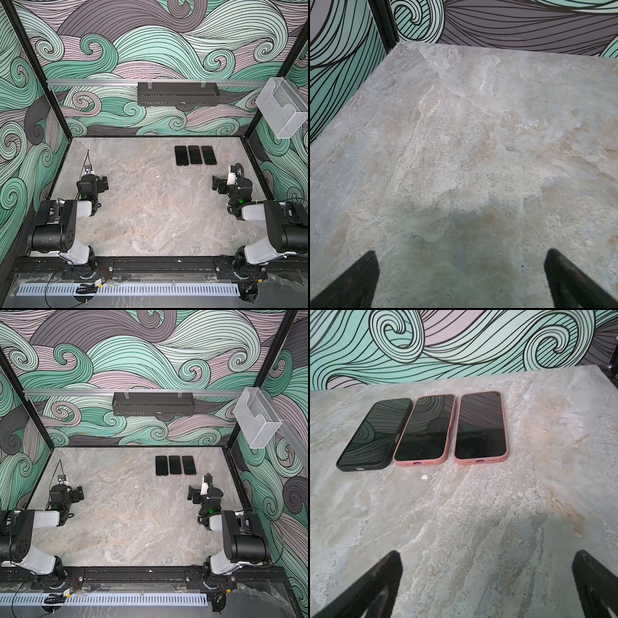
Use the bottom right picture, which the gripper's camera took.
what correction lines the end effector up with the black-cased phone @ (376, 435)? horizontal and vertical That's 16.6 cm left and 0.0 cm up.
Please state the horizontal and vertical adjustment that aligns the gripper's axis with the outer pink-cased phone @ (481, 427). Shift it 0.3 cm left and 1.3 cm up.
Along the approach axis only, how far from the fingertips to the outer pink-cased phone @ (481, 427)? 19.3 cm in the pointing direction.
What distance is the black-cased phone @ (376, 435) from the camera at? Approximately 26.8 cm.
